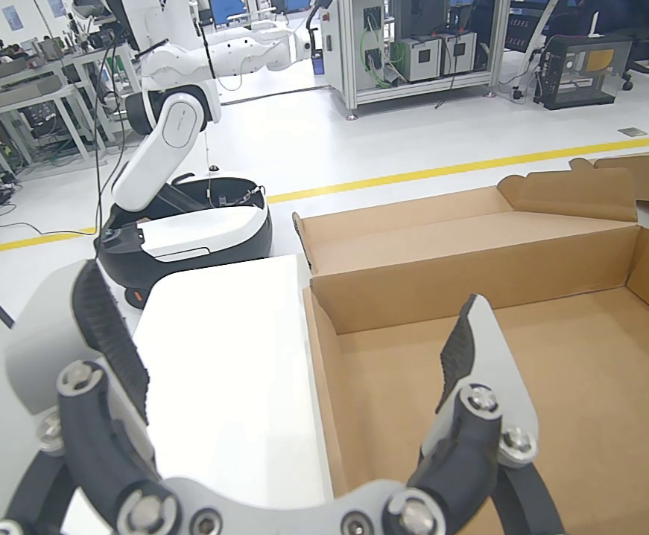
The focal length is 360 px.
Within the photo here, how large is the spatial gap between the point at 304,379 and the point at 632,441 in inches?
9.75

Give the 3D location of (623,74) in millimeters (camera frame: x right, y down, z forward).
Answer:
(2194, -1415, 2739)

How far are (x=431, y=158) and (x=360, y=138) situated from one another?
0.580 metres

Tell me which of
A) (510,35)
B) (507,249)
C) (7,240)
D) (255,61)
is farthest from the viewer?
(510,35)

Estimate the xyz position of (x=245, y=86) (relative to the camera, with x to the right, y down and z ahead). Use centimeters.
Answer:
(-88.9, -205.3, 399.7)

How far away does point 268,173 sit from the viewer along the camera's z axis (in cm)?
232.8

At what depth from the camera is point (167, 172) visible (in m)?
1.254

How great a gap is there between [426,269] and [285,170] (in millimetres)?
2122

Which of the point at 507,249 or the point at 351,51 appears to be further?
the point at 351,51

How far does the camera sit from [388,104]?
9.958 ft

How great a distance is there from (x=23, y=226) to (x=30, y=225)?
0.054 metres

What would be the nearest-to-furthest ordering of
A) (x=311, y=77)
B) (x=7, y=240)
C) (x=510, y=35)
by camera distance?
(x=7, y=240) < (x=510, y=35) < (x=311, y=77)

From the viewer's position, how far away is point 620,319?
0.340 meters

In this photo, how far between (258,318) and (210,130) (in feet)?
10.366

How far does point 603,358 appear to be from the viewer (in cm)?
31.0

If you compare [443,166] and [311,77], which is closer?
[443,166]

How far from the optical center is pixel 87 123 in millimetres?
2968

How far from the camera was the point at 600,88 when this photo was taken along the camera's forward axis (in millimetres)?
2682

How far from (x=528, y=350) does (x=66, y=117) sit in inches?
141.64

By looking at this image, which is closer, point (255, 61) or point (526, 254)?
point (526, 254)

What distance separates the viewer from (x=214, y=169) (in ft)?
5.292

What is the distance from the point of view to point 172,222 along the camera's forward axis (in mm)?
1320

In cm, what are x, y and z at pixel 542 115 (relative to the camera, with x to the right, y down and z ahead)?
(147.2, -103.0, 256.7)
